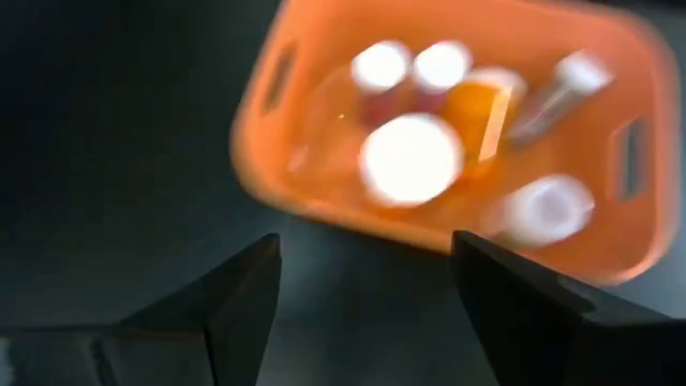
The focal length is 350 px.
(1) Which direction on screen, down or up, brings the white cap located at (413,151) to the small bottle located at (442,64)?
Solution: up
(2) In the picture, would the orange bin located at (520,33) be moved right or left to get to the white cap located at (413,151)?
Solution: left
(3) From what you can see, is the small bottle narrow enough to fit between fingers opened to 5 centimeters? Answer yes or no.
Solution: yes
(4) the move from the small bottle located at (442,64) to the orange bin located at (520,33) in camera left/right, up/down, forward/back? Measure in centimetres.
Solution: right: 4.5 centimeters, up: 1.9 centimeters, forward: 0.1 centimeters
